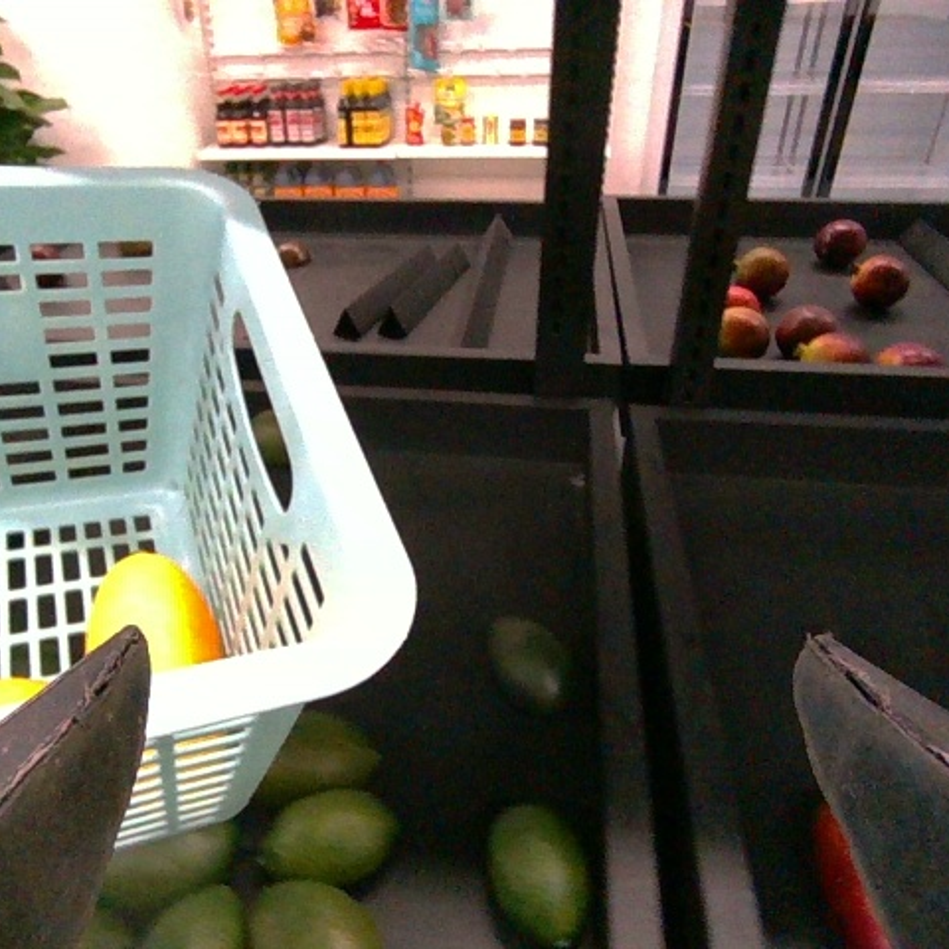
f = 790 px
Q1. With respect to the gripper, is the small yellow fruit at x=151, y=594 located on the left or on the right?
A1. left

Q2. how much further forward from the gripper tips to the small yellow fruit at x=151, y=594
A2. 7.9 in

